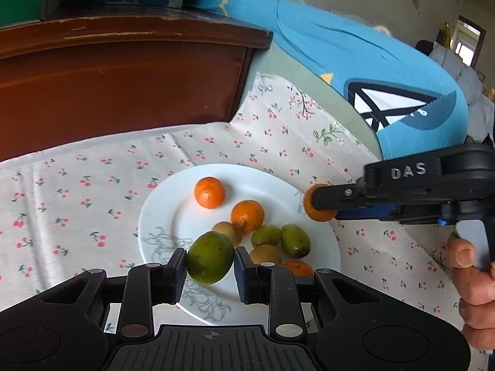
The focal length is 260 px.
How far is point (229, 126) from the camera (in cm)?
41.0
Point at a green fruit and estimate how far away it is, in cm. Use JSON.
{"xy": [211, 254], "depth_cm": 13.7}
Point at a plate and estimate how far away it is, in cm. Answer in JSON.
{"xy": [172, 217], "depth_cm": 25.1}
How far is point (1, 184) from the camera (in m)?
0.230
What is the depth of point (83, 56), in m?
0.232
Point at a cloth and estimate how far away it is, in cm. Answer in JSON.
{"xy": [12, 229], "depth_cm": 20.1}
